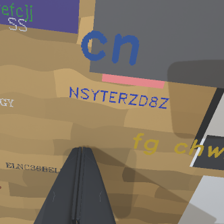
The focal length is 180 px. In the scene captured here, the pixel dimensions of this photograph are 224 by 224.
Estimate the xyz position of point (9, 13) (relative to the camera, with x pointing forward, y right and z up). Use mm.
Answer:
(77, -48, 46)

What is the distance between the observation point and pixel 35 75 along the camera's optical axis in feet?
0.301

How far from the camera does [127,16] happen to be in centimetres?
8.0

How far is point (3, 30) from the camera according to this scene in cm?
8.1

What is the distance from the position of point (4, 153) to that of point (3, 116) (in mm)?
30

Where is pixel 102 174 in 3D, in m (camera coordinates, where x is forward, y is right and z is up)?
(0.128, -0.007, -0.045)

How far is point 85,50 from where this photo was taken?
3.41 inches

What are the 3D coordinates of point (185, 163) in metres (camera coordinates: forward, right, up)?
(0.124, 0.049, -0.034)

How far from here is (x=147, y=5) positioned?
7.8 centimetres

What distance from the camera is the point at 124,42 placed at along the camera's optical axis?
0.085 meters

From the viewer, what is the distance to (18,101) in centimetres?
9.9

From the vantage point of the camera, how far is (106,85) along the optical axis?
9.6cm

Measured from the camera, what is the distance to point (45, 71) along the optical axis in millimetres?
91
